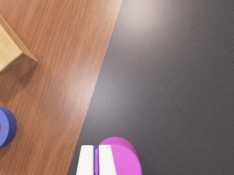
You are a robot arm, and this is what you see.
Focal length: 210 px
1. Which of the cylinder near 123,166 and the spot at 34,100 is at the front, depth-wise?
The cylinder near 123,166
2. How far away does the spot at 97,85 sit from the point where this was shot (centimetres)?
About 25.6 cm
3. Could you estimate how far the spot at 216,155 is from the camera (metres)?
About 0.245 m
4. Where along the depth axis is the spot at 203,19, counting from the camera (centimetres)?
About 26.2 cm
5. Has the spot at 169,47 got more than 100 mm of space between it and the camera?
Yep
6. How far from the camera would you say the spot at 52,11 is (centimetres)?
About 26.8 cm
